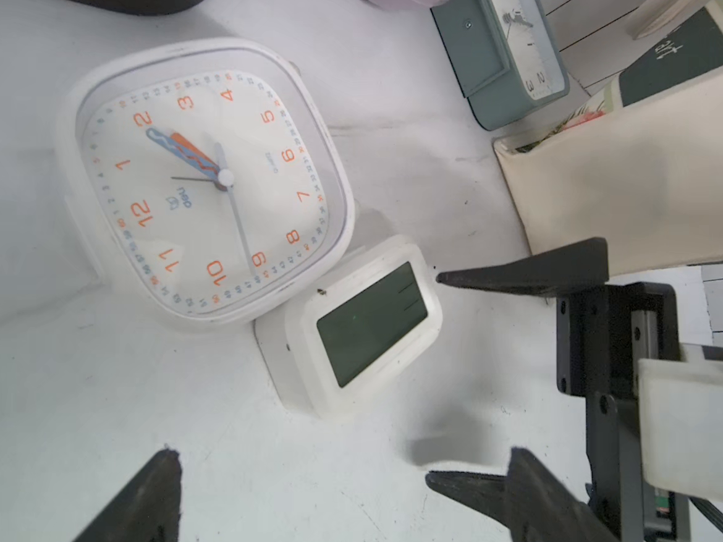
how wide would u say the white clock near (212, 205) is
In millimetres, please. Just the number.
92
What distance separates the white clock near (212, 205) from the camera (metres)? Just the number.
0.145
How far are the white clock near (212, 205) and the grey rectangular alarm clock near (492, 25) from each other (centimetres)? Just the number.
25.4
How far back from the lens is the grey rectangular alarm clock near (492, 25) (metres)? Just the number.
0.298
